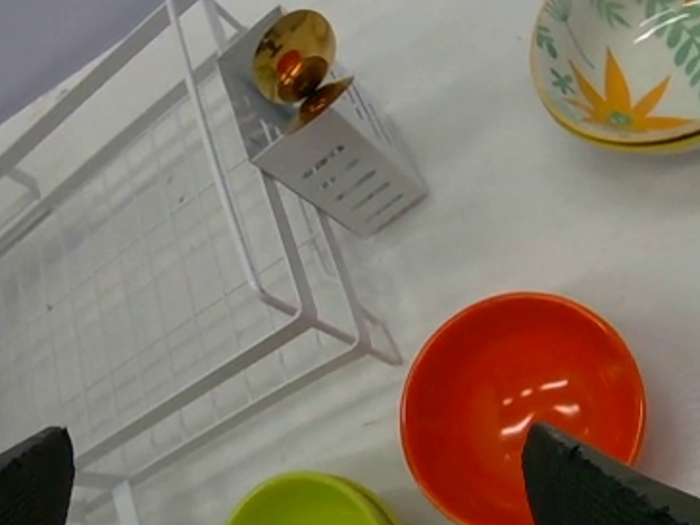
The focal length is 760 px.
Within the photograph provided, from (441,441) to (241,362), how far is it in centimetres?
10.5

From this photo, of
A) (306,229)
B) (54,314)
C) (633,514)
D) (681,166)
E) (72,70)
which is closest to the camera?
(633,514)

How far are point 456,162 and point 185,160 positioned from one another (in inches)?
9.32

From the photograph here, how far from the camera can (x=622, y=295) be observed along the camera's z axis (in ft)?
1.27

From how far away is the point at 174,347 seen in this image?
1.768ft

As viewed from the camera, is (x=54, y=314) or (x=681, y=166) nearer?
(x=681, y=166)

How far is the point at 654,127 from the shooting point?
1.263 feet

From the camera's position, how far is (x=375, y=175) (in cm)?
43.2

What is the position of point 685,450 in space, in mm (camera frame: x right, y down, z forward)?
(153, 86, 347)

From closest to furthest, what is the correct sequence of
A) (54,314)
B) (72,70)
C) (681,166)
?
1. (681,166)
2. (54,314)
3. (72,70)

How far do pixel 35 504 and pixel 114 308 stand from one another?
0.49 m

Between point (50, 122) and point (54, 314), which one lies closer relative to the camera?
point (50, 122)

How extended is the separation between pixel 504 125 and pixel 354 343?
6.38 inches

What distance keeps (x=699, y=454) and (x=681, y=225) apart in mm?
113

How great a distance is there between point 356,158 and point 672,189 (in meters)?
0.16

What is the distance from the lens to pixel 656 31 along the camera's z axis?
0.40m

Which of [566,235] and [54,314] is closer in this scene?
[566,235]

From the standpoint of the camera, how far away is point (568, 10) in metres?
0.40

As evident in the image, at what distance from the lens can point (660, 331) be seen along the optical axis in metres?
0.37

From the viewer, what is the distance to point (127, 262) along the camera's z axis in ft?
1.97

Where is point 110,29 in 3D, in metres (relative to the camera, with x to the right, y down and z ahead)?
(-0.226, -0.218, 0.718)

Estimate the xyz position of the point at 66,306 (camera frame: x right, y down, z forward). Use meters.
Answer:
(-0.238, 0.037, 0.621)

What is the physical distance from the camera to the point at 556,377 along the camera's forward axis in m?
0.36
